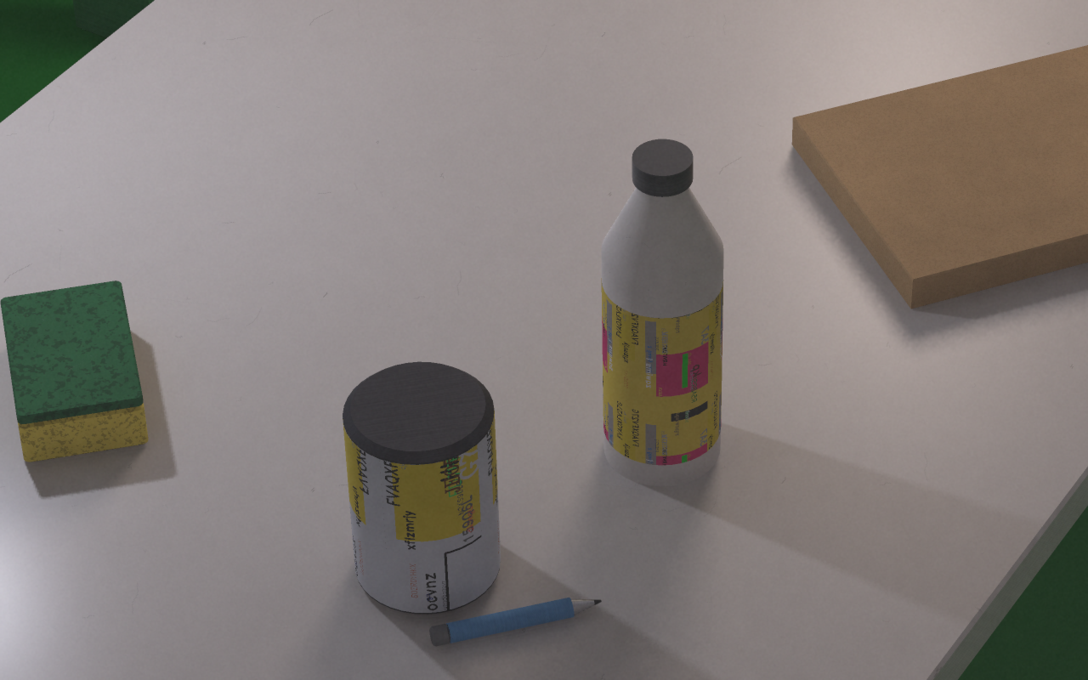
Q1. What's the depth to the can located at (422,487)?
A1. 1.60 meters

Q2. how about the pen located at (508,620), is it farther than 0.8 meters from the camera
Answer yes or no.
A2. yes

Q3. What's the depth of pixel (532,167) in this frame?
A3. 1.94 meters

Q4. The bottle located at (662,325) and pixel (931,167): distance?
A4. 0.30 meters

Q5. Depth reading at pixel (756,381)?
A5. 1.79 meters

